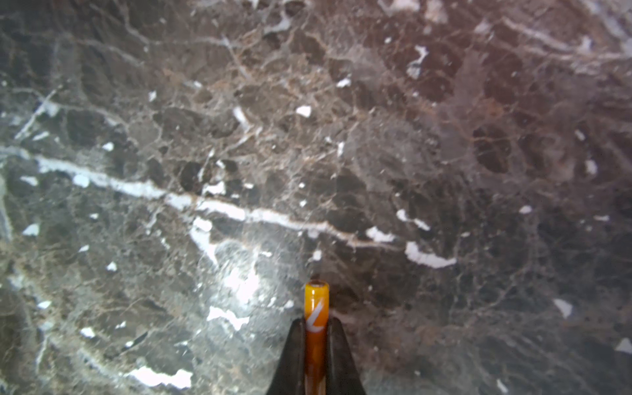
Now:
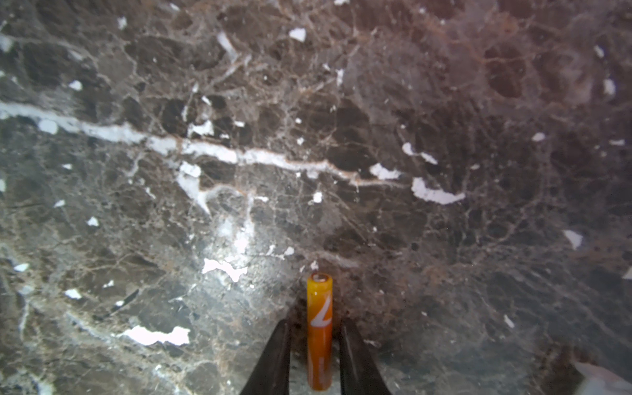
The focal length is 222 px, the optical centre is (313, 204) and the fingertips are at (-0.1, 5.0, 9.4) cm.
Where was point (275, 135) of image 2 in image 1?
[280, 197]
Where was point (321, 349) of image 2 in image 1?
out of view
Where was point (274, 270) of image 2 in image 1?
[273, 321]
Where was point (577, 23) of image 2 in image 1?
[558, 109]
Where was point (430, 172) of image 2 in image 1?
[422, 237]
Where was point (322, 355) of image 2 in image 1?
out of view
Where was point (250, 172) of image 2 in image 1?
[256, 229]
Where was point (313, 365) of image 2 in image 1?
out of view
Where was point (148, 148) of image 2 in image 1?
[166, 203]
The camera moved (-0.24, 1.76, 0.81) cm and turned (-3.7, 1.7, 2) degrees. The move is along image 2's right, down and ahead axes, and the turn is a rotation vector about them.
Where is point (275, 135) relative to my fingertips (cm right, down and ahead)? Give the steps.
In image 1: (280, 197)
Lens distortion: small, but non-square pixels can throw off triangulation
Depth ~ 9.0 cm
Right of the camera ~ -1.5 cm
Down from the camera ~ -2.6 cm
Offset = (right, down, depth) - fingertips = (-1.5, -2.6, 9.0) - (-0.1, 5.0, 9.4) = (-1.4, -7.6, -0.4) cm
Between the fingers? no
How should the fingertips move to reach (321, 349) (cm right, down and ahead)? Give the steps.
In image 1: out of view, so can't triangulate
Depth ~ 9.0 cm
Right of the camera ~ 0.3 cm
Down from the camera ~ 5.5 cm
Offset = (right, down, depth) - fingertips = (0.3, 5.5, 9.0) - (-0.1, 5.0, 9.4) = (0.4, 0.5, -0.4) cm
Between the fingers? yes
